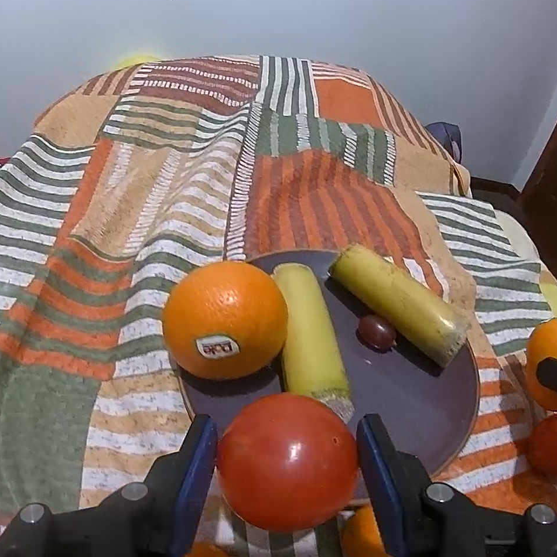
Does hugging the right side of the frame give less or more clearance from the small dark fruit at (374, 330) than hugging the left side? less
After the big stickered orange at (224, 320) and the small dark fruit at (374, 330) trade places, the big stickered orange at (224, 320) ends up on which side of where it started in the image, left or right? right
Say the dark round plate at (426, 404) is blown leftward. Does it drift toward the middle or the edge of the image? the middle
